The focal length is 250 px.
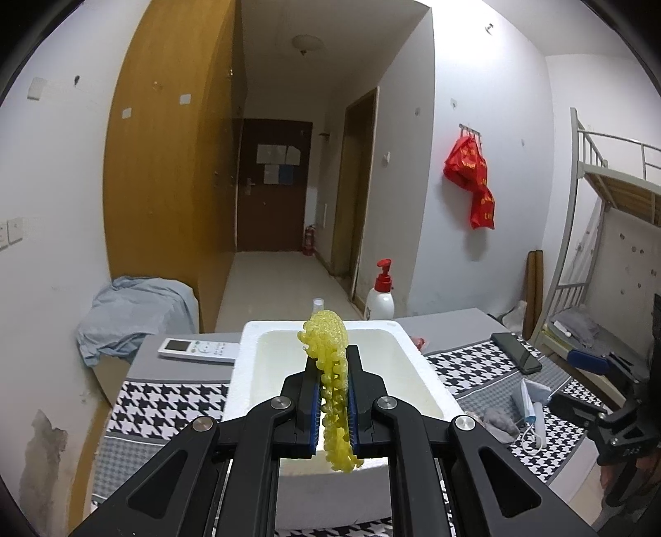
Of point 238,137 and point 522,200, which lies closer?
point 522,200

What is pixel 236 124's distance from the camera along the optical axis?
246.8 centimetres

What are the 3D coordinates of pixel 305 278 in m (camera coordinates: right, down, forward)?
(-0.315, -0.105, 2.971)

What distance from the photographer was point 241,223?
3595 millimetres

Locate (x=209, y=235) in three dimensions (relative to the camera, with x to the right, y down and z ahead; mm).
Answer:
(-874, -373, 1638)

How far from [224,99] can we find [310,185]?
2.281m

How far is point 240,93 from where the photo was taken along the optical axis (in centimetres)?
220.2

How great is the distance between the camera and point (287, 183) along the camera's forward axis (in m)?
3.559

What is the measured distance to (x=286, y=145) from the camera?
3323 millimetres

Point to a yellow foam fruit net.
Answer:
(331, 372)

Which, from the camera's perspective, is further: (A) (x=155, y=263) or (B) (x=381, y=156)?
(B) (x=381, y=156)

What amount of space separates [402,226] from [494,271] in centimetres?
89.9

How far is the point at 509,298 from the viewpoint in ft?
6.434

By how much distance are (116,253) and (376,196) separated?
1.898m

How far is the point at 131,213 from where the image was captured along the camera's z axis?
101.8 cm

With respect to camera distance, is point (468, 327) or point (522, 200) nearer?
point (468, 327)

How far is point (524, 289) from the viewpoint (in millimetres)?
1994

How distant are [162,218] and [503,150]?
227.0cm
